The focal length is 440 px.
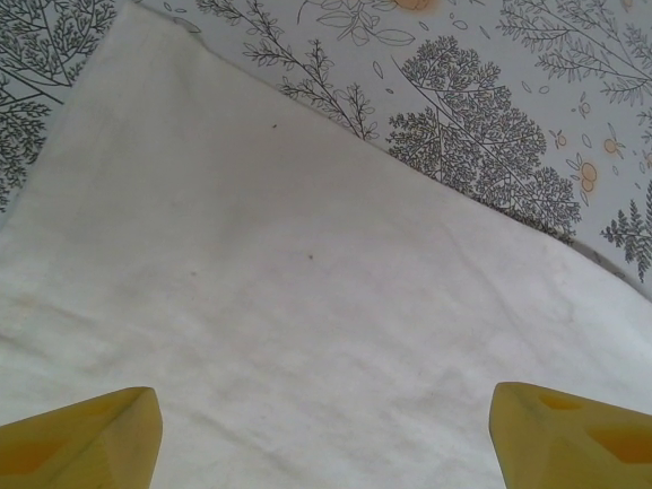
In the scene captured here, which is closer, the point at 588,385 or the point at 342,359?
the point at 342,359

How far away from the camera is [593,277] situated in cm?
24.2

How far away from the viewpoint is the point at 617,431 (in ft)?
0.232

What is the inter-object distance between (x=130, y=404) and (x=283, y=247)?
111 mm

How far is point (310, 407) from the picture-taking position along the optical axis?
0.604 feet

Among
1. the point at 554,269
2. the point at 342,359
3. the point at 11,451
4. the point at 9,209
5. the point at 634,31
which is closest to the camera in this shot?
the point at 11,451

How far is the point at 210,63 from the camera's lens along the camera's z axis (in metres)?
0.183

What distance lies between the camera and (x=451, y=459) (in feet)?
0.668

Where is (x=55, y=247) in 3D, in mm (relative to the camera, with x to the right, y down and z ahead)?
(-99, 1, 158)

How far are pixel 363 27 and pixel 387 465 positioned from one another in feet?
0.661

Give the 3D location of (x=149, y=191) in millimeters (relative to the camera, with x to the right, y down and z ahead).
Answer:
(-69, -21, 171)

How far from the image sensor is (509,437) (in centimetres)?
8.6

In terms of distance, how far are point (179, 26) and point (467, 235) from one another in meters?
0.161

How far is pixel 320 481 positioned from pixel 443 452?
60mm

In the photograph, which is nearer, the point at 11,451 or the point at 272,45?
the point at 11,451

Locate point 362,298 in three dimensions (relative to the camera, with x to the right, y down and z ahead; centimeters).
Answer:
(1.6, 2.4, 19.6)

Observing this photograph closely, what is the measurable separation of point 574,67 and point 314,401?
23.2 cm

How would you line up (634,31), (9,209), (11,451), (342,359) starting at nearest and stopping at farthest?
(11,451)
(9,209)
(342,359)
(634,31)

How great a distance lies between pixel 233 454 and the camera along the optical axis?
17.2 centimetres

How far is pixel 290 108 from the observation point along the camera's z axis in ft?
0.634

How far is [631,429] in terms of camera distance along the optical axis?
71 millimetres

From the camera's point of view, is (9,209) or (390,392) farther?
(390,392)

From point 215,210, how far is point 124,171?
0.037 metres
